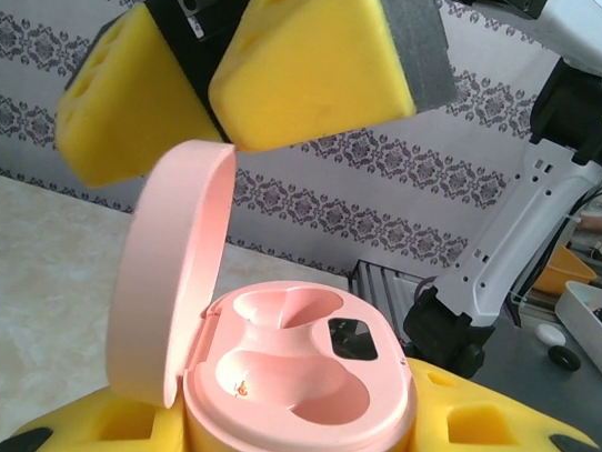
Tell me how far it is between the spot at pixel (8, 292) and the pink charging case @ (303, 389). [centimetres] about 53.5 cm
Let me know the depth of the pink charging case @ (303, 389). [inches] about 3.2 in
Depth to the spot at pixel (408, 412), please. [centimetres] about 7.6 cm
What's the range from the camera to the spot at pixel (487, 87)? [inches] about 27.0 in
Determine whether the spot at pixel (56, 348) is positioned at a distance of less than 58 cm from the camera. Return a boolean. true
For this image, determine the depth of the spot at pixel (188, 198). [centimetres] about 6.8 cm
